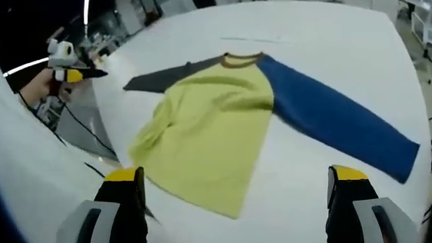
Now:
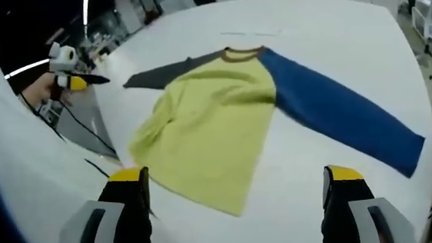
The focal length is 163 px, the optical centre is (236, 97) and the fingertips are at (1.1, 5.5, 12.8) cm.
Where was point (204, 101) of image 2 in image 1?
[204, 107]
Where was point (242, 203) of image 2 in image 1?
[240, 206]
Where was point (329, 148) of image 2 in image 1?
[325, 154]
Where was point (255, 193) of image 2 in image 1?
[252, 197]
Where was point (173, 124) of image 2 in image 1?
[172, 129]
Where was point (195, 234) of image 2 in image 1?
[193, 236]
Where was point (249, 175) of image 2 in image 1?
[247, 180]
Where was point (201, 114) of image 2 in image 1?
[201, 120]
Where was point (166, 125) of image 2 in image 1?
[166, 129]
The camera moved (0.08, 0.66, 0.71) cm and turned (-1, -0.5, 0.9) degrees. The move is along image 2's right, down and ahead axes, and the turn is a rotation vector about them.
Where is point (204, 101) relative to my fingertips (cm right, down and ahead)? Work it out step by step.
Match in image 1: (204, 107)
Lens distortion: small
Without the rotation = (204, 107) rotated by (1, 0.5, -0.9) degrees = (206, 105)
Disparity in y = 105 - 101 = 4 px, too small to triangulate
Depth by eye ≈ 34.8 cm
Right of the camera = (x - centre x) · depth / focal length = (204 - 236) · 34.8 / 163 = -6.8 cm
Down from the camera = (y - centre y) · depth / focal length = (101 - 97) · 34.8 / 163 = 0.9 cm
From the fingertips = (right, down, depth) - fingertips = (-6.8, 0.9, 34.8) - (1.1, 5.5, 12.8) = (-7.9, -4.6, 22.0) cm
Between the fingers? no
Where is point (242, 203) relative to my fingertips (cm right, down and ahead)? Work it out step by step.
Match in image 1: (240, 206)
Lens distortion: too large to triangulate
Depth by eye ≈ 19.1 cm
Right of the camera ≈ 0.9 cm
Down from the camera ≈ 14.6 cm
From the fingertips = (right, down, depth) - fingertips = (0.9, 14.6, 19.1) - (1.1, 5.5, 12.8) = (-0.2, 9.1, 6.3) cm
Between the fingers? no
